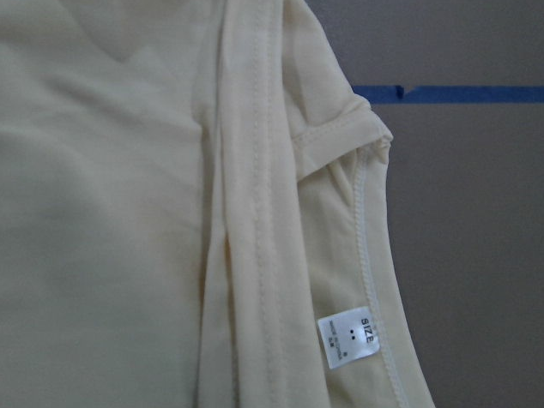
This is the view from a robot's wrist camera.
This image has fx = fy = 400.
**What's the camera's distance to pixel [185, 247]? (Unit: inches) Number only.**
6

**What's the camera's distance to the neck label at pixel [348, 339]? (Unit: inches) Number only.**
7

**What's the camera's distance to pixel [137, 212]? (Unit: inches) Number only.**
6

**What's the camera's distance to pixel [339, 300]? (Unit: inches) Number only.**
7

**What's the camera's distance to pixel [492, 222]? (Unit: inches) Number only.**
8

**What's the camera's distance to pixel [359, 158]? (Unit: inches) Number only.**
8

